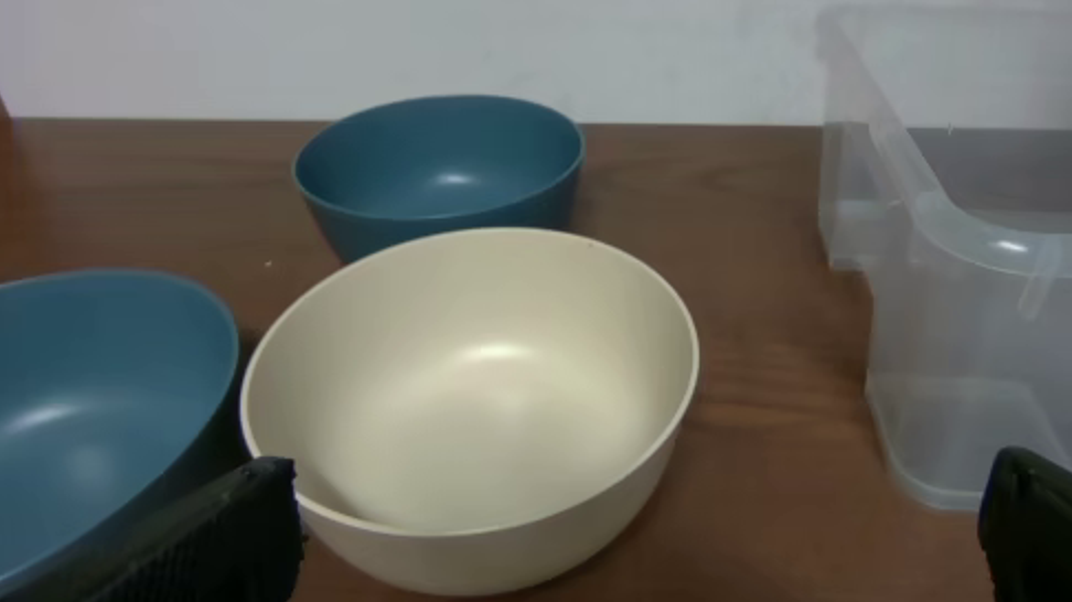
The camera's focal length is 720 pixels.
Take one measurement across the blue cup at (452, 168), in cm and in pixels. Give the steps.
True size ≈ 16.1 cm
Edges: (303, 192), (582, 149)
Size in the image = √((582 - 303)² + (192 - 149)²) = 282 px
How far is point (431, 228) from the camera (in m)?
0.35
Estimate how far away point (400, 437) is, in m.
0.31
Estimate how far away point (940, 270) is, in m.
0.22
